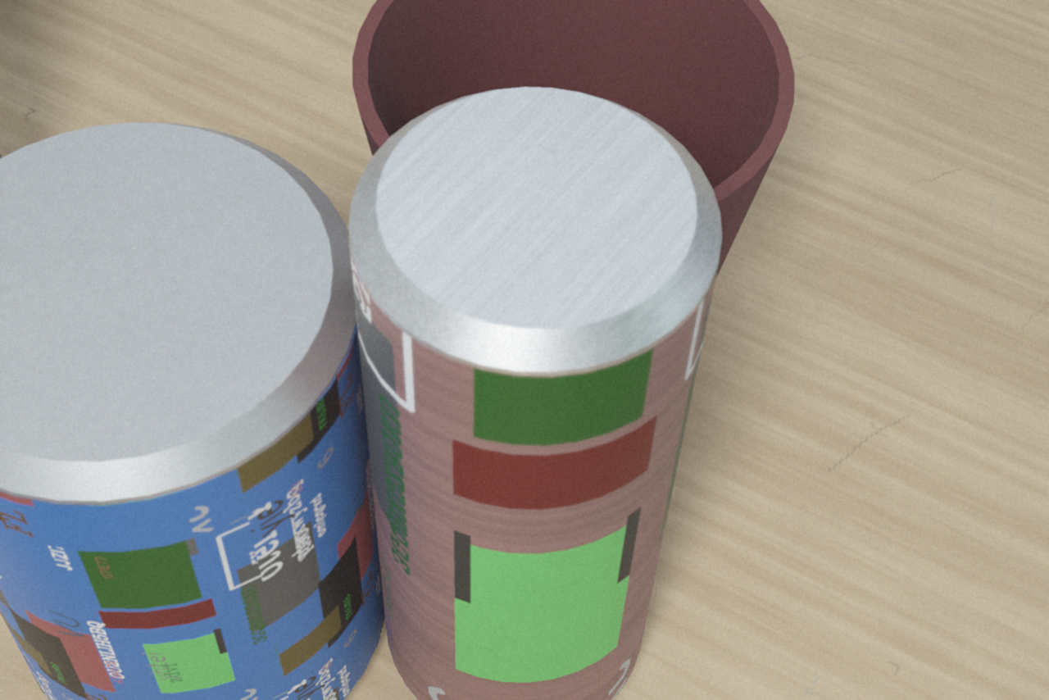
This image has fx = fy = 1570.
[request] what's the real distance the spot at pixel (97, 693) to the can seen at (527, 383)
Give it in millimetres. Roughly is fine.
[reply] 117 mm
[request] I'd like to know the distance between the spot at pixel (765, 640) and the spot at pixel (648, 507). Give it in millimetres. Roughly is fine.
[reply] 88 mm
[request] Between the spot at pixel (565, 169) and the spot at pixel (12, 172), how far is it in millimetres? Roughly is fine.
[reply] 93 mm
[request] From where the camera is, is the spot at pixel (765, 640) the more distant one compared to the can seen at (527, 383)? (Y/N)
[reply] Y
